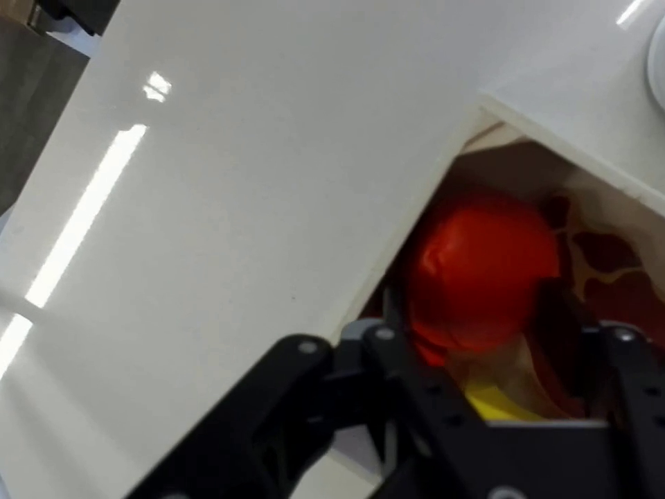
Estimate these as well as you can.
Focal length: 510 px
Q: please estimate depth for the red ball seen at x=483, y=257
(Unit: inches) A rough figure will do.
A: 6 inches
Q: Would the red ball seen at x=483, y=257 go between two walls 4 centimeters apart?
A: no
